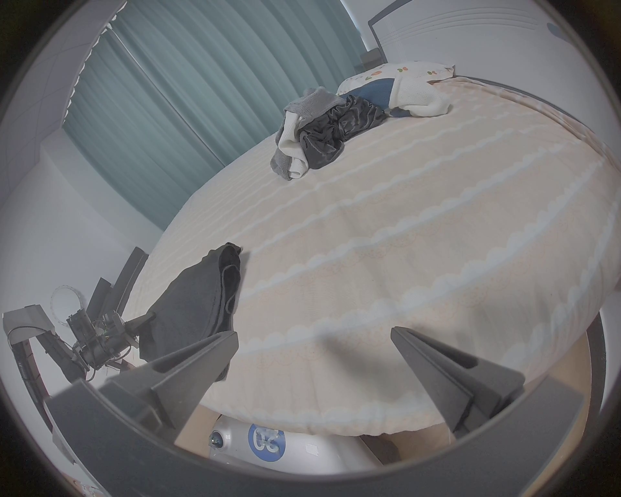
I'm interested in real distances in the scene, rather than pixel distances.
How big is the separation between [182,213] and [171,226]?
0.455ft

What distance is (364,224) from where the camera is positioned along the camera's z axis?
0.189 metres

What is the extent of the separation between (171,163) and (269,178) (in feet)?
6.197

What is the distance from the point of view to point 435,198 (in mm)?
159

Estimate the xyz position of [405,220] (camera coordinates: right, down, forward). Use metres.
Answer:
(0.103, -0.031, 0.165)

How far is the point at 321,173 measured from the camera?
0.314 m

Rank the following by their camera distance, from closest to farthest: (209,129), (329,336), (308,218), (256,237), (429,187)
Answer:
(329,336)
(429,187)
(308,218)
(256,237)
(209,129)

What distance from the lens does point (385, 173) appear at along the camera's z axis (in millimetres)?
225

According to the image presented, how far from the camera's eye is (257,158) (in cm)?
74.7

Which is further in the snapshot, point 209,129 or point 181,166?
point 181,166

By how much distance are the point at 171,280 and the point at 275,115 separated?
60.15 inches

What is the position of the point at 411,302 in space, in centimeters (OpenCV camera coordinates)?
(8.1, 4.3, 11.8)

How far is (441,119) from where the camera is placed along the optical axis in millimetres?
242

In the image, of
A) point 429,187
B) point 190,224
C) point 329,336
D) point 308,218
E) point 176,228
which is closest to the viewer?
point 329,336

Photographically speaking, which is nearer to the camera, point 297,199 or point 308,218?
point 308,218

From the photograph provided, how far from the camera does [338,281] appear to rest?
0.164 m

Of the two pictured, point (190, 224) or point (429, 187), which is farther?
point (190, 224)

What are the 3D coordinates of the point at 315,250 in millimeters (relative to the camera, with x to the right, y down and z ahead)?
(7, 3, 203)

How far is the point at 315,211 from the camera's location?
0.817ft

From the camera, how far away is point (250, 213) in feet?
1.192

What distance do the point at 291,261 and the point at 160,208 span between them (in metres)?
2.671

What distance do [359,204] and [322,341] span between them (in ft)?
0.551

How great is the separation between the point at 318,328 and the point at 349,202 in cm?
16.7
